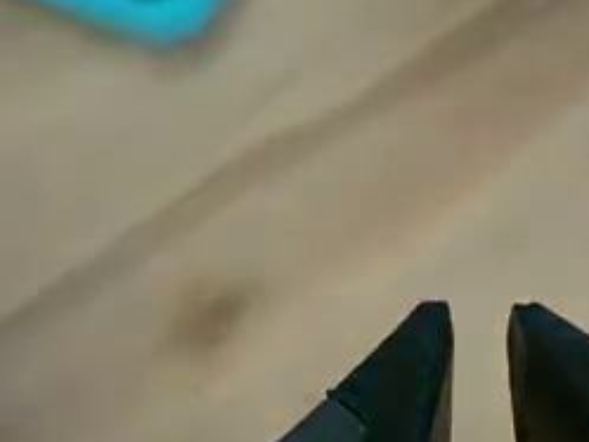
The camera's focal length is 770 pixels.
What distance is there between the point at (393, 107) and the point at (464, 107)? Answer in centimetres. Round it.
Approx. 2 centimetres.
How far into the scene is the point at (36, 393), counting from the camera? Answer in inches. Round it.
Approx. 8 inches.
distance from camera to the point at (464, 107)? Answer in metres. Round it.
Approx. 0.20 metres.
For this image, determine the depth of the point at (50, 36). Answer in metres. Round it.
Approx. 0.21 metres.
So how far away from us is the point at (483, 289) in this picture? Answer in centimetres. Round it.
Approx. 19 centimetres.
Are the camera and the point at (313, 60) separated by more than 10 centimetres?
Yes.
